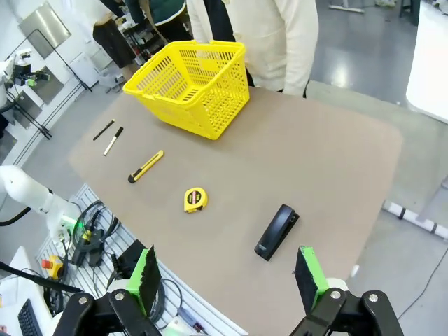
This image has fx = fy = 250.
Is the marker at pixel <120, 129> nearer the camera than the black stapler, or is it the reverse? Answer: In the comparison between the marker at pixel <120, 129> and the black stapler, the closer to the camera is the black stapler.
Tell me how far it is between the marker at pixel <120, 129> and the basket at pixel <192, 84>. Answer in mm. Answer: The direct distance between the marker at pixel <120, 129> and the basket at pixel <192, 84> works out to 341 mm.
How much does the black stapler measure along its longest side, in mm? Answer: From one end to the other, the black stapler is roughly 113 mm.
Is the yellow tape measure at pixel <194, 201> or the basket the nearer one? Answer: Between the basket and the yellow tape measure at pixel <194, 201>, the nearer to the camera turns out to be the yellow tape measure.
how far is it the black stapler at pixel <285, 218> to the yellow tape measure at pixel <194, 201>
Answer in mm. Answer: The estimated distance from the yellow tape measure at pixel <194, 201> to the black stapler at pixel <285, 218> is 238 mm.
